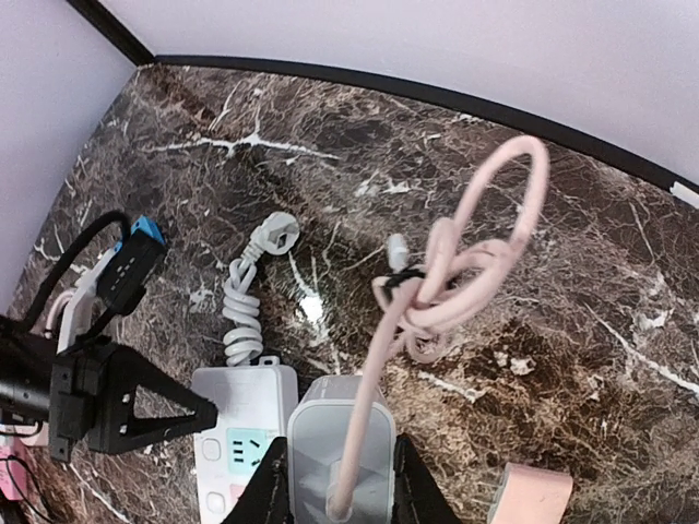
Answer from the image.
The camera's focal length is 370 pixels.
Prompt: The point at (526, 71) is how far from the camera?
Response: 23.6 centimeters or so.

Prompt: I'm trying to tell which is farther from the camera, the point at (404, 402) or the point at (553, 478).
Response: That would be the point at (404, 402).

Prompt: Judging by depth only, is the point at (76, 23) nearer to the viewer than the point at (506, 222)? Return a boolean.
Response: False

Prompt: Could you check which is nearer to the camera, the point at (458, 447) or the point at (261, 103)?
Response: The point at (458, 447), I think.

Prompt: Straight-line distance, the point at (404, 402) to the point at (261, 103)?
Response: About 31.8 centimeters, straight-line.

